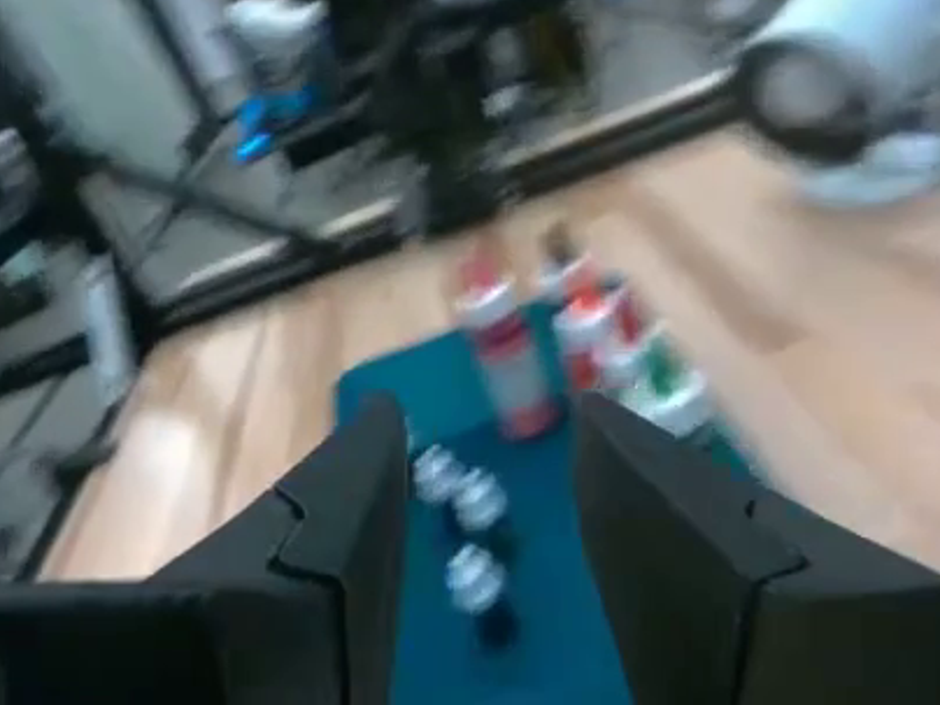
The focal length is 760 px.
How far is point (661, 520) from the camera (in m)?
0.074
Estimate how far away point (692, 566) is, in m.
0.069
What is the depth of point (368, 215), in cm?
91.0
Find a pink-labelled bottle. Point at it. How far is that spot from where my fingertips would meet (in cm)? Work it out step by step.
Where the fingertips would meet: at (490, 420), depth ≈ 10.9 cm
Pink-labelled bottle: at (489, 305), depth ≈ 42.3 cm
Forward = object depth - fingertip depth = 42.3 - 10.9 = 31.4 cm
Right of the fingertips ≈ 3.0 cm
Down from the fingertips ≈ -1.0 cm
Distance = √(forward² + right² + down²) = √(31.4² + 3.0² + (-1.0)²) = 31.6 cm
